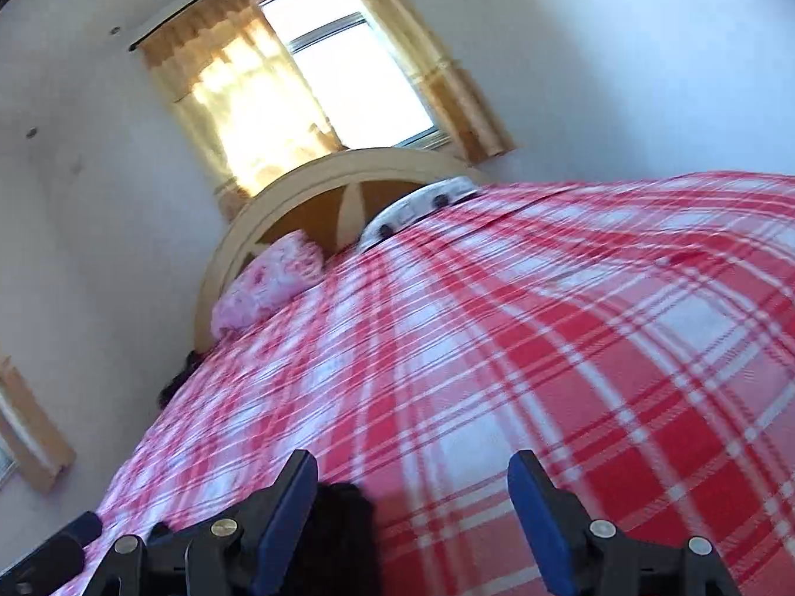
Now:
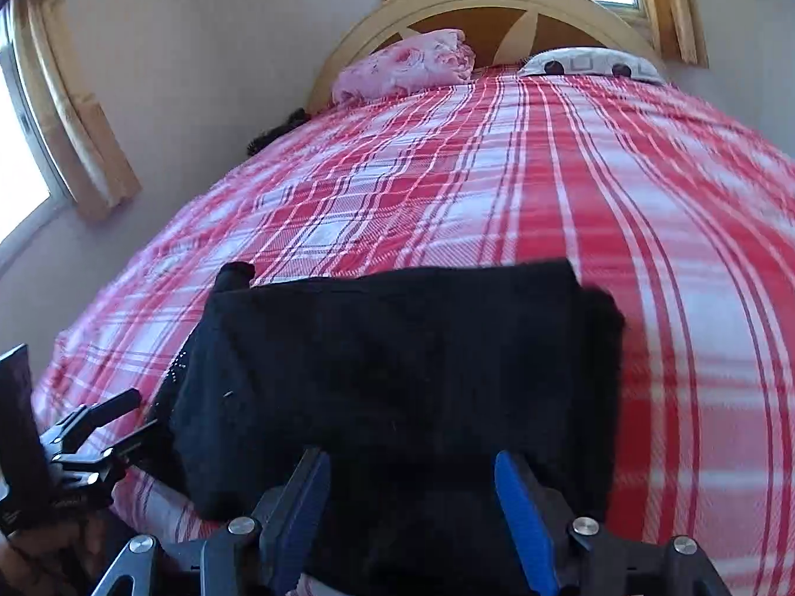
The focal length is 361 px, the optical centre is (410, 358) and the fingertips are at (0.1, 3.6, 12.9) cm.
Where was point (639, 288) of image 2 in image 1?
[402, 461]
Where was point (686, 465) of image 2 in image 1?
[460, 586]
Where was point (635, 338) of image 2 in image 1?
[398, 506]
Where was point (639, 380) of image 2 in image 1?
[407, 537]
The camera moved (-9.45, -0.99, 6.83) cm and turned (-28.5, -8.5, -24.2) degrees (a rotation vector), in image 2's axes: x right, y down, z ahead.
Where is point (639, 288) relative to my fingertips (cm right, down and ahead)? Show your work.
Same point in image 1: (402, 461)
Lens distortion: too large to triangulate
Estimated depth ~ 16.1 cm
Right of the camera ~ 12.1 cm
Down from the camera ~ -3.7 cm
From the fingertips = (right, down, depth) - fingertips = (12.1, -3.7, 16.1) - (0.1, 3.6, 12.9) = (12.0, -7.3, 3.2) cm
Between the fingers? no
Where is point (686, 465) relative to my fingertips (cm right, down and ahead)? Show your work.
Same point in image 1: (460, 586)
Lens distortion: too large to triangulate
Estimated depth ~ 11.2 cm
Right of the camera ~ 11.4 cm
Down from the camera ~ 4.4 cm
From the fingertips = (right, down, depth) - fingertips = (11.4, 4.4, 11.2) - (0.1, 3.6, 12.9) = (11.3, 0.8, -1.7) cm
Between the fingers? no
